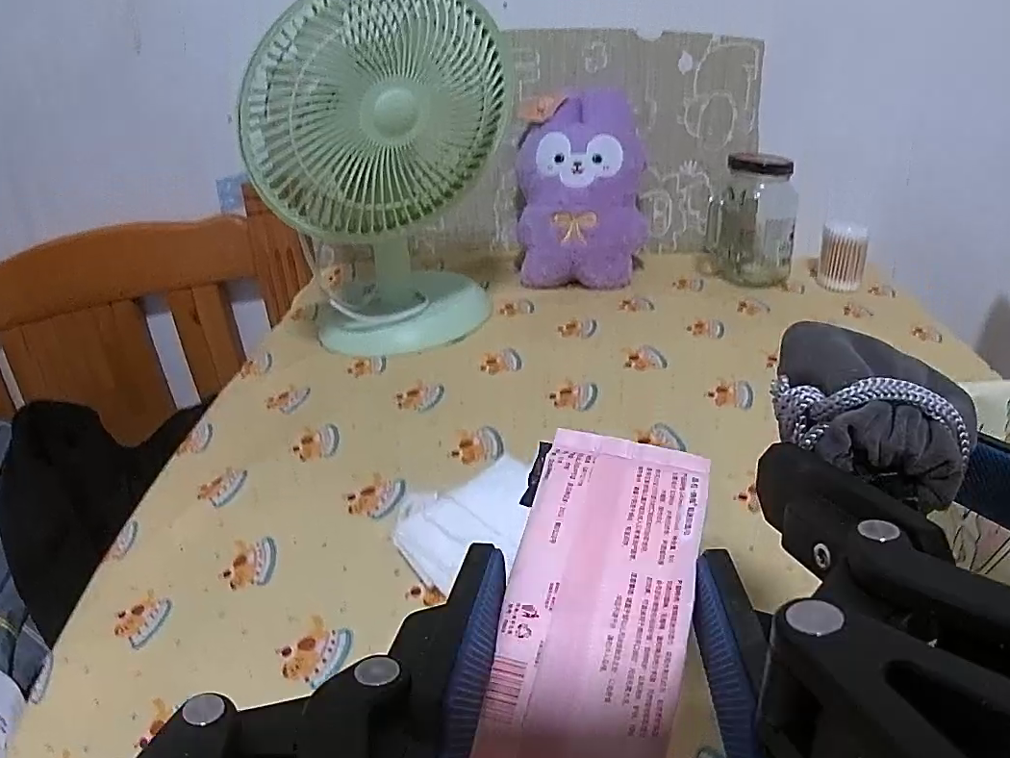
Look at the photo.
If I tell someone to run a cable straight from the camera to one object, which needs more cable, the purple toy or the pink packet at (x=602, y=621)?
The purple toy.
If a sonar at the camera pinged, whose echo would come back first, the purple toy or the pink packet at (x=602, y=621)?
The pink packet.
